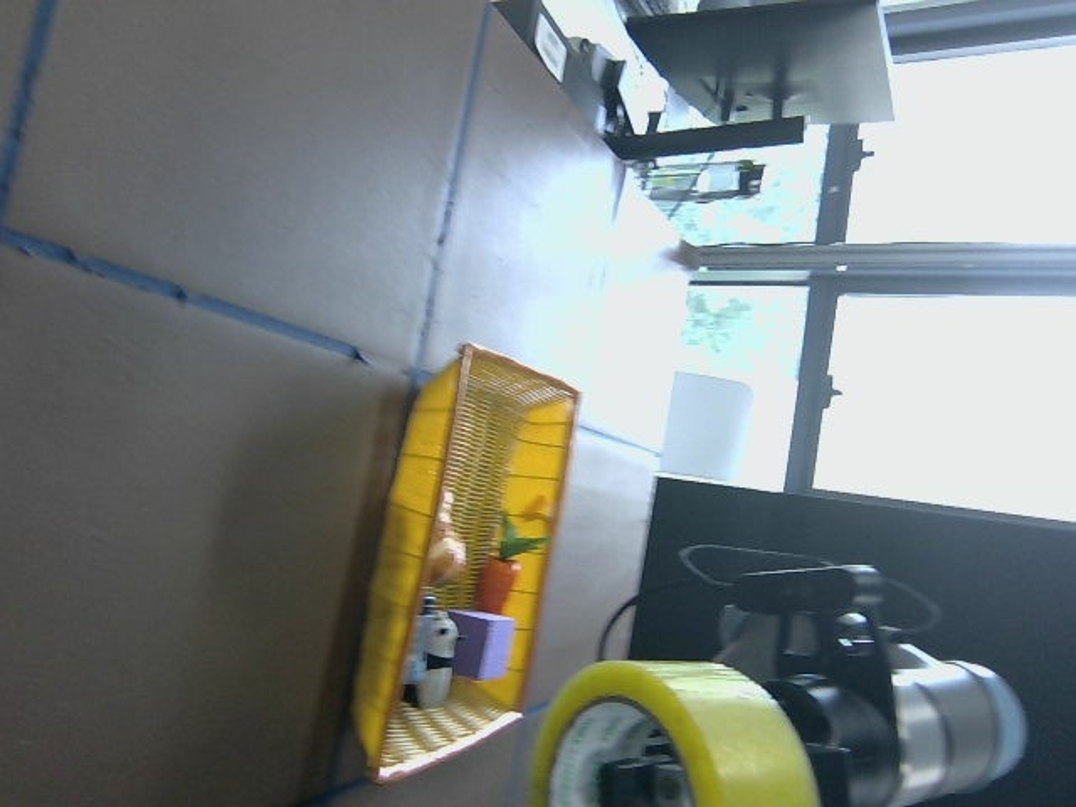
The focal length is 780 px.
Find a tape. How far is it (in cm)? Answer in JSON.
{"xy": [737, 747], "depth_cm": 26.5}
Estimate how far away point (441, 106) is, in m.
0.761
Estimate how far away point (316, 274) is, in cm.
63.1
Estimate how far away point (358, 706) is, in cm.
69.6
